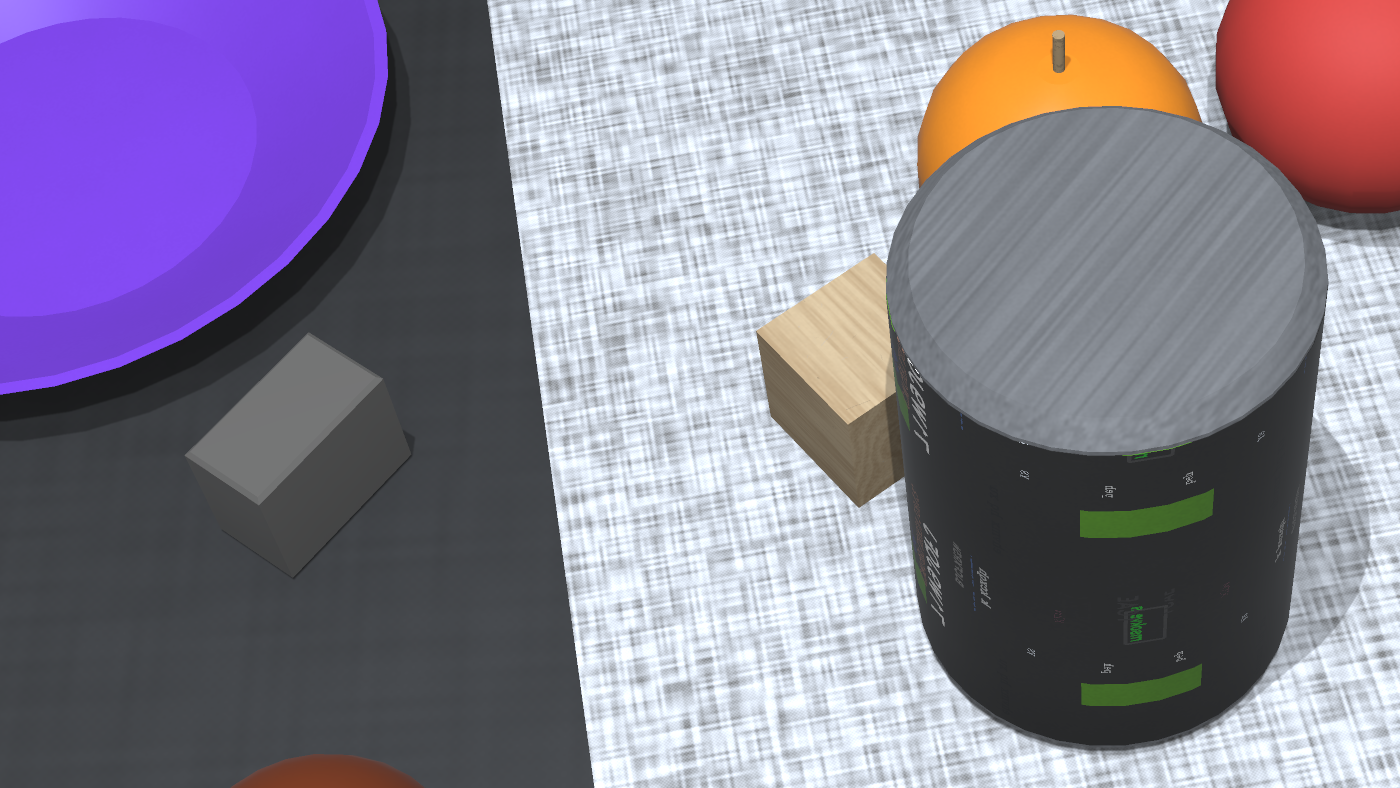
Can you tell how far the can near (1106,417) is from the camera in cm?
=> 42.7 centimeters from the camera.
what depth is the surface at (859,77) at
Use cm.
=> Approximately 62.3 centimeters.
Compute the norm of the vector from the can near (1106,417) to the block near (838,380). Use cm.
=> It's about 11.5 centimeters.
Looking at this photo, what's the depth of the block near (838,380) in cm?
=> Roughly 53.6 centimeters from the viewpoint.
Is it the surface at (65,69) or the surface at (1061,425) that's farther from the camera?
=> The surface at (65,69), I'd say.
